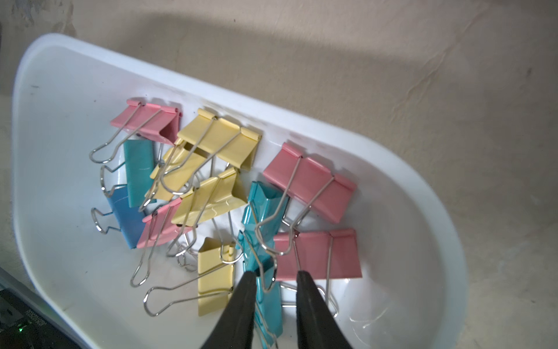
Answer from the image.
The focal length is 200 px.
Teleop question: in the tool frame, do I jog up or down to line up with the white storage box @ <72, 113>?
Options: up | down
up

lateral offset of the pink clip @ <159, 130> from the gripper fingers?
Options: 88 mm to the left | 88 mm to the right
88 mm to the left

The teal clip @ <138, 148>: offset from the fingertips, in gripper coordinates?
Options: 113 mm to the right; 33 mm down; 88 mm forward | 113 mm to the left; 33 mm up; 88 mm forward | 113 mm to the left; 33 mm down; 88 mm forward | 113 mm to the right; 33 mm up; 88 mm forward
113 mm to the left; 33 mm up; 88 mm forward

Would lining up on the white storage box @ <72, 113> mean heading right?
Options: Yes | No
No

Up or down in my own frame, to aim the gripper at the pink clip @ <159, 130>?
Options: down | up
up

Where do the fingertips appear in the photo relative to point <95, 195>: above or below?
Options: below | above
below

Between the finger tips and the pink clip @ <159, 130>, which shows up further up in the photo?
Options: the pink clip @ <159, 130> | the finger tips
the pink clip @ <159, 130>

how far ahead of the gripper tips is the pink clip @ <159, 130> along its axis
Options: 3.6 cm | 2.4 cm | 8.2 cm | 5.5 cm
8.2 cm

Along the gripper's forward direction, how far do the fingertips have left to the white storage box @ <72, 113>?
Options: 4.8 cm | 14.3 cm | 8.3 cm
8.3 cm

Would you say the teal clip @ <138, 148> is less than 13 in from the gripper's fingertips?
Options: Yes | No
Yes

